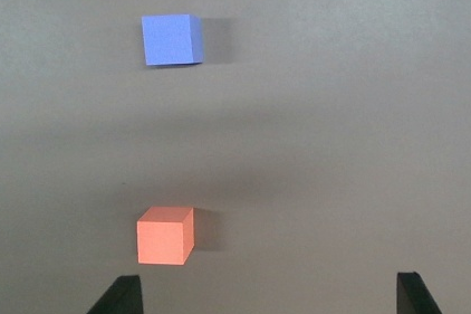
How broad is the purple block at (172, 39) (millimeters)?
around 74 millimeters

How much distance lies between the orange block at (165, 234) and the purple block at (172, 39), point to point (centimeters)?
around 25.4 centimeters

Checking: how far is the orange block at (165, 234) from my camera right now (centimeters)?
around 57.2 centimeters

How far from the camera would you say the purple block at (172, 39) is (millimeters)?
around 529 millimeters

